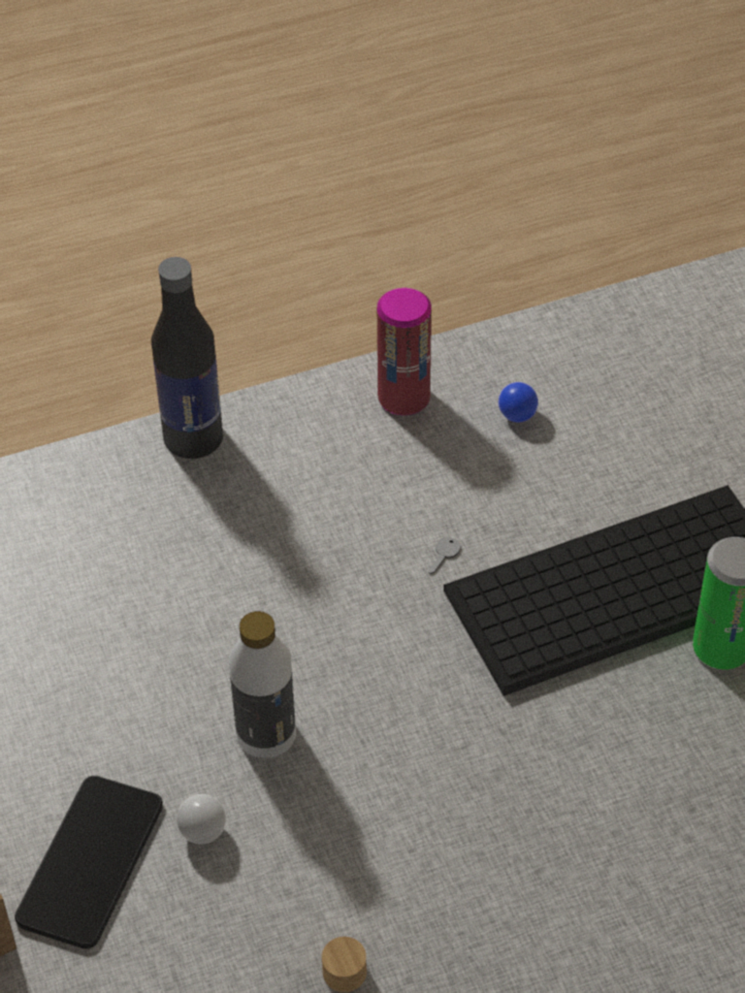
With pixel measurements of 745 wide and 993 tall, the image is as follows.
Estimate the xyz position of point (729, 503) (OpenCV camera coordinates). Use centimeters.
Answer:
(34.1, 0.7, 208.1)

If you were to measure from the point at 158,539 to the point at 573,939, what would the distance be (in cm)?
56.5

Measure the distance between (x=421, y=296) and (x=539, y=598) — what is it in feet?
1.045

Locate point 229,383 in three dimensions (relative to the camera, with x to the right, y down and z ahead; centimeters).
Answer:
(-22.8, -18.0, 348.1)

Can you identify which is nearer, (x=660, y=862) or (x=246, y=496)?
(x=660, y=862)

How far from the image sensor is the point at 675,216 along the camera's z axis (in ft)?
12.200

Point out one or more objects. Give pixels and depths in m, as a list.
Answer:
- can (404, 350): 2.103 m
- keyboard (595, 592): 2.017 m

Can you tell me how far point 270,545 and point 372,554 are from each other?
0.097 m

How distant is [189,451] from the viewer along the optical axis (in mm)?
2138

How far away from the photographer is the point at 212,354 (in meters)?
2.062

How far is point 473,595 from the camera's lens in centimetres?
201.6

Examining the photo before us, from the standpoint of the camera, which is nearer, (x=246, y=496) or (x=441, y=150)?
(x=246, y=496)

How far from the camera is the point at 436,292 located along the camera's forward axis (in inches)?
142.03

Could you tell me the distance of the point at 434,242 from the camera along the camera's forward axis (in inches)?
145.00

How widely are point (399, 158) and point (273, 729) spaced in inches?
82.31

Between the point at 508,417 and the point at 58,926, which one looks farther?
the point at 508,417

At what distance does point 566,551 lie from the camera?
6.712ft

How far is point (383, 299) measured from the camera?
2.097 m
